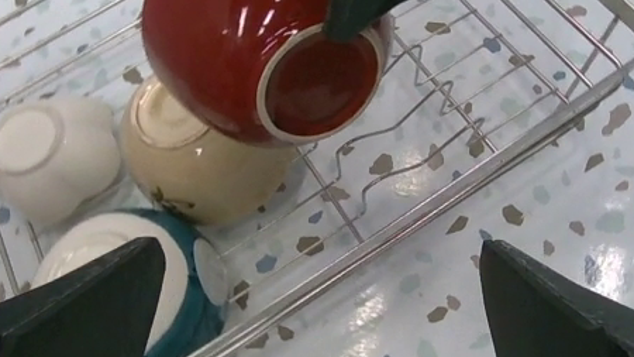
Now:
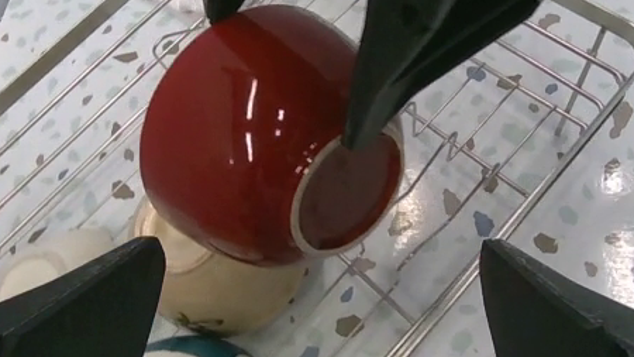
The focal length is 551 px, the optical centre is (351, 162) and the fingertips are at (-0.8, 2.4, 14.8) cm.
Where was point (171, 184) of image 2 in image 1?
[168, 46]
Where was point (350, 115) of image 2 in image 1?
out of view
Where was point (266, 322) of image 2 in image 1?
[235, 222]
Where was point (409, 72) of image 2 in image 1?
out of view
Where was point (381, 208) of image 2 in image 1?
[350, 111]
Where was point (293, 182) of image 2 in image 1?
[269, 55]
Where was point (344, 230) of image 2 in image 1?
[310, 120]
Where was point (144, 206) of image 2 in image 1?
[146, 85]
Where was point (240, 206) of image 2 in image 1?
[224, 75]
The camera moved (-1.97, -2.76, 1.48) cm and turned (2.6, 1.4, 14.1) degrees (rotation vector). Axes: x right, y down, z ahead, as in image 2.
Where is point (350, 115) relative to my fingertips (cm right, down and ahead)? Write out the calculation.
In image 1: out of view, so can't triangulate
Estimated depth ≈ 17.8 cm
Right of the camera = (x − centre x) × depth / focal length = (350 − 351) × 17.8 / 551 = 0.0 cm
Down from the camera = (y − centre y) × depth / focal length = (115 − 162) × 17.8 / 551 = -1.5 cm
Offset = (right, down, depth) − fingertips = (0.0, -1.5, 17.8) − (-0.8, 2.4, 14.8) = (0.8, -3.9, 3.0) cm
If I closed now, would that point be between the fingertips? no
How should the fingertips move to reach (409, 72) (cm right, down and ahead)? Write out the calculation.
In image 1: out of view, so can't triangulate
Estimated depth ≈ 16.9 cm
Right of the camera = (x − centre x) × depth / focal length = (409 − 351) × 16.9 / 551 = 1.8 cm
Down from the camera = (y − centre y) × depth / focal length = (72 − 162) × 16.9 / 551 = -2.8 cm
Offset = (right, down, depth) − fingertips = (1.8, -2.8, 16.9) − (-0.8, 2.4, 14.8) = (2.6, -5.2, 2.1) cm
If I closed now, would that point be between the fingertips? no
